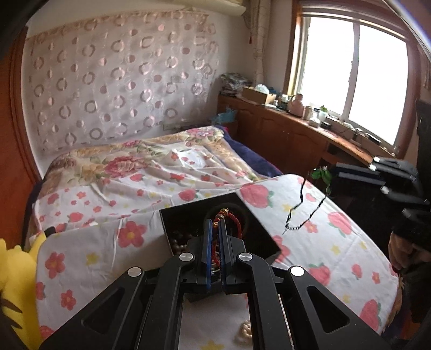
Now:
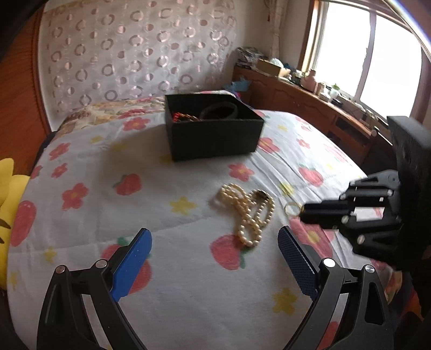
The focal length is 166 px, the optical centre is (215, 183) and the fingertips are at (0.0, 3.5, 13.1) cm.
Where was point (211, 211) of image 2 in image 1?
[236, 348]
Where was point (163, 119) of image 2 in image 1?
[161, 226]
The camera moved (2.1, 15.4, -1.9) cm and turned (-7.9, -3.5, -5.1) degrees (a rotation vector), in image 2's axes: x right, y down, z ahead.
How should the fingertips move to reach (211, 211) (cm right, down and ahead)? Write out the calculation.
In image 1: (236, 348)
Lens distortion: too large to triangulate
Estimated depth ≈ 16.7 cm
Right of the camera = (x − centre x) × depth / focal length = (211 − 215) × 16.7 / 166 = -0.4 cm
Down from the camera = (y − centre y) × depth / focal length = (211 − 183) × 16.7 / 166 = 2.8 cm
Offset = (right, down, depth) − fingertips = (-0.4, 2.8, 16.7) − (0.0, 3.5, 13.1) = (-0.4, -0.7, 3.6) cm
Would closing now pinch that exact spot? no
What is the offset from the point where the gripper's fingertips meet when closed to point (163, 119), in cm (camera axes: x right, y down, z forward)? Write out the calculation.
In image 1: (161, 226)
Lens distortion: too large to triangulate
Estimated depth ≈ 30.1 cm
Right of the camera ≈ -10.2 cm
Down from the camera ≈ -12.6 cm
Offset = (right, down, depth) − fingertips = (-10.2, -12.6, 30.1) − (0.0, 3.5, 13.1) = (-10.2, -16.1, 17.0) cm
Would closing now pinch that exact spot? no
